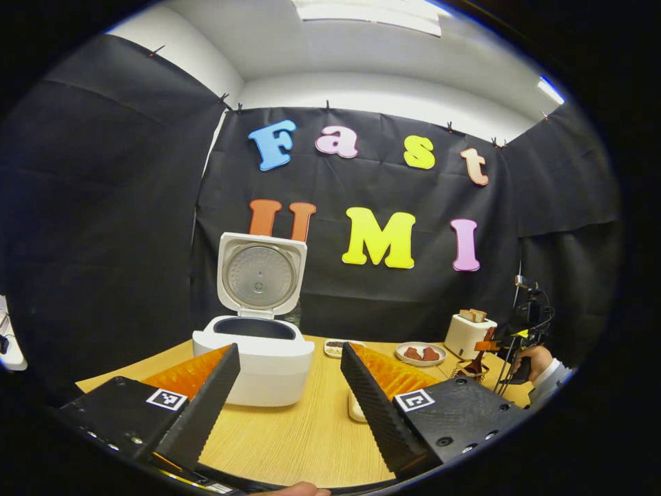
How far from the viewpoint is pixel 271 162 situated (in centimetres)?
100.3

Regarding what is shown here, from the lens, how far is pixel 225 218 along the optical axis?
3.043 ft

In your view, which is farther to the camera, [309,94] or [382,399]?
[309,94]

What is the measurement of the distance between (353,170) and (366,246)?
42.1 cm

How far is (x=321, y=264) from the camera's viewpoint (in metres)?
0.95

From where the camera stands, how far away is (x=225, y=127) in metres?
0.99

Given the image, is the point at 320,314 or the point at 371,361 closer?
the point at 371,361

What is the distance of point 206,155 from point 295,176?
487 millimetres

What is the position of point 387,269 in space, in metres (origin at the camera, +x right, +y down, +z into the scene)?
(0.258, 0.108, 0.957)

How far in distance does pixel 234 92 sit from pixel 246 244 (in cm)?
140.7

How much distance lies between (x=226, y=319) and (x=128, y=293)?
0.49 m

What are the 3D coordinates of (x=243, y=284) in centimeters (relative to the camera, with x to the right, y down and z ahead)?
(-21.8, 10.6, 51.7)

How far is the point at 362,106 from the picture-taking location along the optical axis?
1.12 meters

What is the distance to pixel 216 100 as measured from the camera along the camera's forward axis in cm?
88.4

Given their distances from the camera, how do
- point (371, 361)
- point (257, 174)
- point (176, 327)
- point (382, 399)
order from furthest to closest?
point (257, 174), point (176, 327), point (371, 361), point (382, 399)

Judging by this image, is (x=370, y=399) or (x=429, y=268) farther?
(x=429, y=268)

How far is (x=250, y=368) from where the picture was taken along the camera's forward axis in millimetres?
269

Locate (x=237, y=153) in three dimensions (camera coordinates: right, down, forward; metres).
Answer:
(-0.474, -0.574, 0.996)

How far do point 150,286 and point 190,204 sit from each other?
45.9cm

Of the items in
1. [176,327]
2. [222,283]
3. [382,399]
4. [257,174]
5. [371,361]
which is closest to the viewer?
[382,399]

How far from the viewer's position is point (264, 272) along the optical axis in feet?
1.73

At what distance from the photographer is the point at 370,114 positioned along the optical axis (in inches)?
41.48

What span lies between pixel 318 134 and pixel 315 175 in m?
0.29
